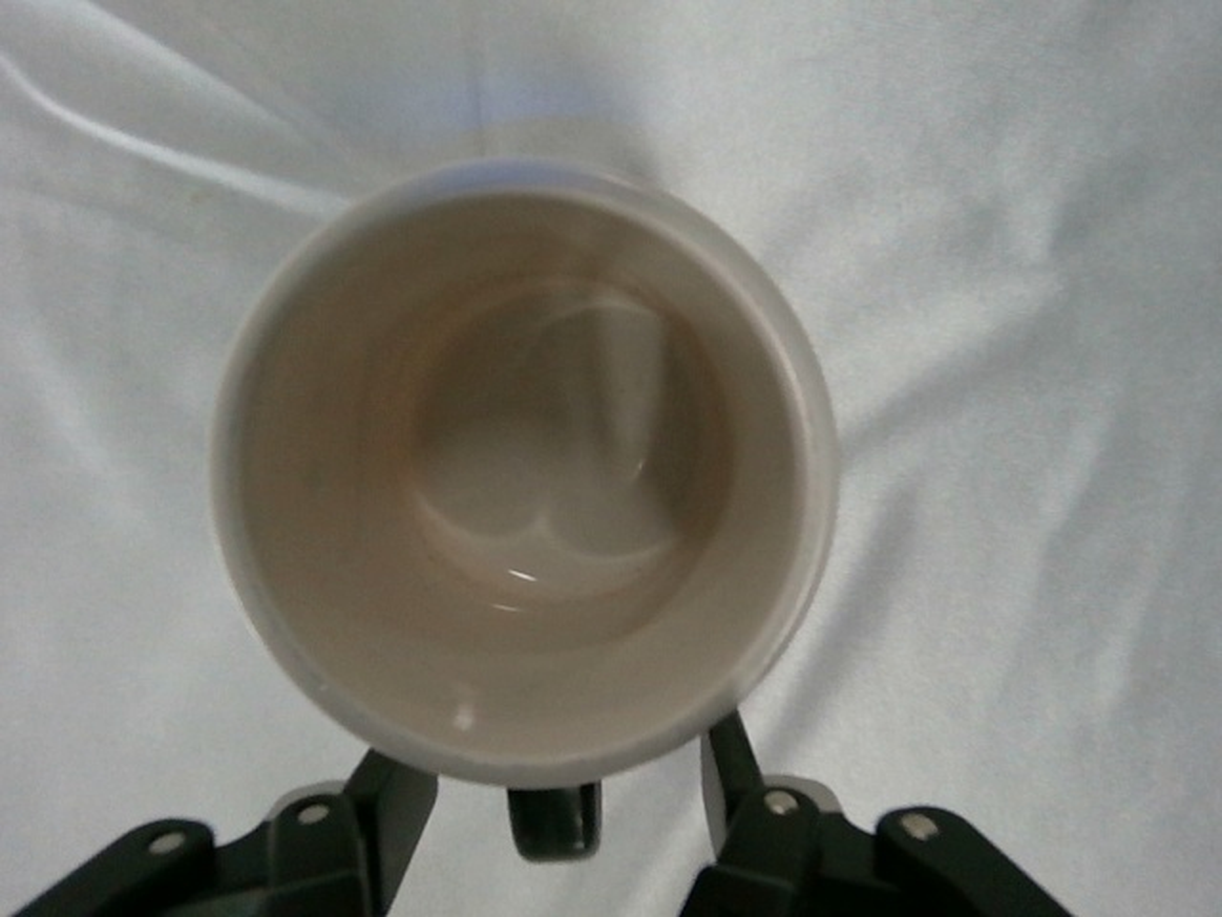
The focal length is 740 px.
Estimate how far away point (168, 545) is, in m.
0.198
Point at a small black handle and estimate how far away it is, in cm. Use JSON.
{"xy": [556, 818], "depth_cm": 12.0}
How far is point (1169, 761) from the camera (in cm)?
21.0
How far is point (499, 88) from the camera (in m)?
0.188
